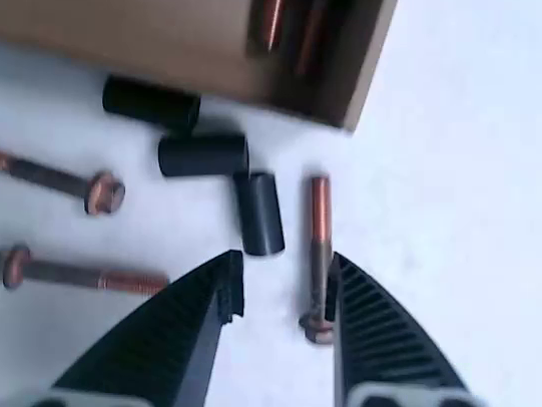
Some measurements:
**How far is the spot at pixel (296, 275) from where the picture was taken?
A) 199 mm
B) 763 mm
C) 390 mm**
A

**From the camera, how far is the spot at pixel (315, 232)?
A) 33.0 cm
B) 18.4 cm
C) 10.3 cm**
B

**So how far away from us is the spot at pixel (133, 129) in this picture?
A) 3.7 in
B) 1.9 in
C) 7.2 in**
C

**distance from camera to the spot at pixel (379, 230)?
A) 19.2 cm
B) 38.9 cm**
A

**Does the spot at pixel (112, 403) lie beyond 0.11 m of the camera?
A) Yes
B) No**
B

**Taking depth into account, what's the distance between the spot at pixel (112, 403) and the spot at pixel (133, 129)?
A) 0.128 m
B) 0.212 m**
A

